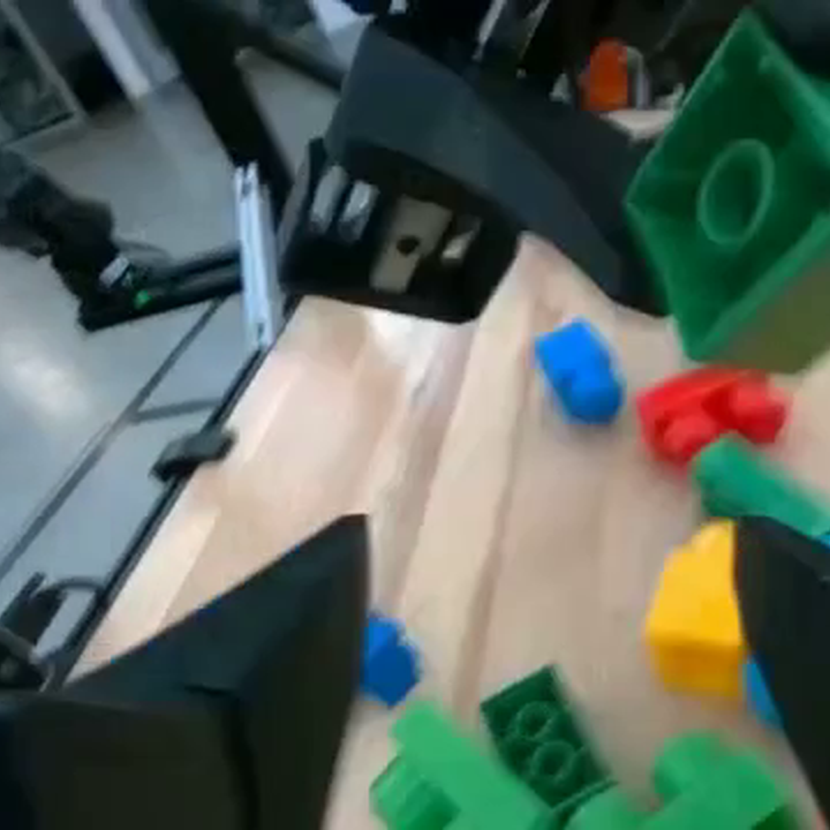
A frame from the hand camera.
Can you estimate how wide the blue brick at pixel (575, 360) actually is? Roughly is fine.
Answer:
33 millimetres
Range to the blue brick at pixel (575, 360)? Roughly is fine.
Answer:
381 millimetres
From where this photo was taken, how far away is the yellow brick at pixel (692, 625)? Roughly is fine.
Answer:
248 millimetres
